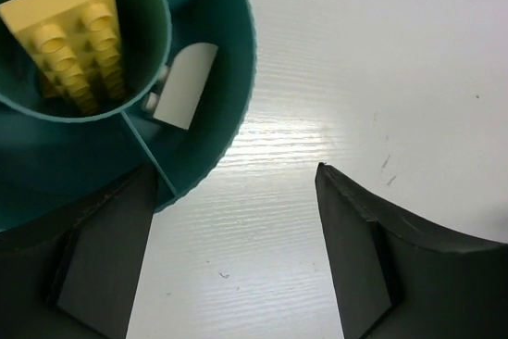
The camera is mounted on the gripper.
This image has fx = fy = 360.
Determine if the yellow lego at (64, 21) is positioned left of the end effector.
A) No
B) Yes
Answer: B
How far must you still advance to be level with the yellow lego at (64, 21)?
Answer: 17 millimeters.
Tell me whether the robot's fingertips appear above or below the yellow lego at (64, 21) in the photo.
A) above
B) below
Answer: B
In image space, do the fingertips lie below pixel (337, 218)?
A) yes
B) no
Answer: B
